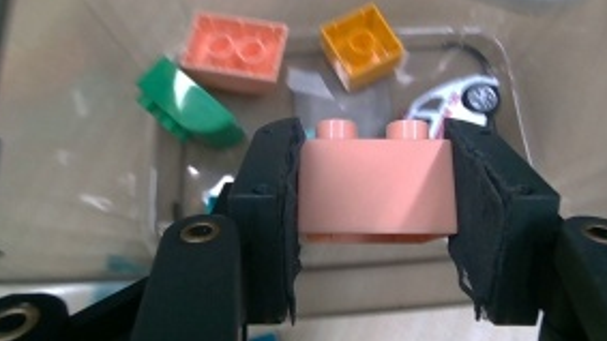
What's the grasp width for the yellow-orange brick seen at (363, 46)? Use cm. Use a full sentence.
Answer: Edge to edge, the yellow-orange brick seen at (363, 46) spans 3.5 cm.
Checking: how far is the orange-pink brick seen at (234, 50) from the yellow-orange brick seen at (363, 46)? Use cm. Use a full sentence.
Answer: The orange-pink brick seen at (234, 50) and the yellow-orange brick seen at (363, 46) sit about 6.6 cm from each other.
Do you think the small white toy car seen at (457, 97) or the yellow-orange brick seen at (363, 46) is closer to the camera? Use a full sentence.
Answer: Checking the small white toy car seen at (457, 97) against the yellow-orange brick seen at (363, 46), the one with less depth is the small white toy car.
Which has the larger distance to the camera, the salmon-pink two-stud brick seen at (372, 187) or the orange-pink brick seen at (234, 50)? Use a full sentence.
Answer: Between the salmon-pink two-stud brick seen at (372, 187) and the orange-pink brick seen at (234, 50), the object deeper in the scene is the orange-pink brick.
